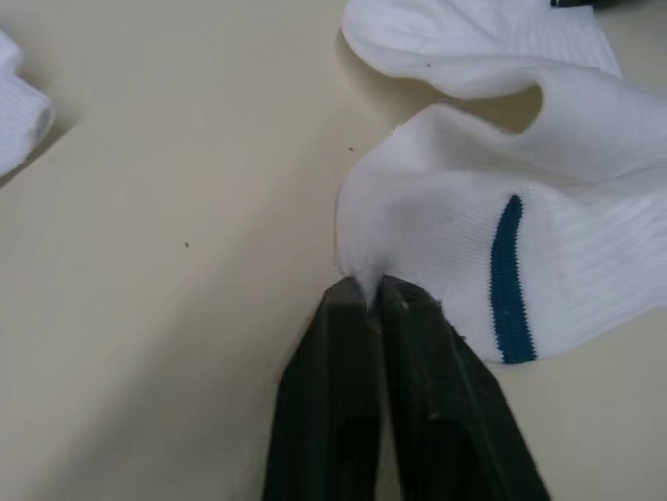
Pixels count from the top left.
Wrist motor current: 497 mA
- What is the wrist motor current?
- 497 mA
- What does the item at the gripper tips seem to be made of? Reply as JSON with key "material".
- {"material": "knitted fabric"}
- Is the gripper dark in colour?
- Yes, the gripper's fingers are dark.
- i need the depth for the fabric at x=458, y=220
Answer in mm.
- approx. 101 millimeters
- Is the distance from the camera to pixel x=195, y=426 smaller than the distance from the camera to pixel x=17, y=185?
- yes
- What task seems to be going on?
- The gripper seems to be picking up or moving a sock.
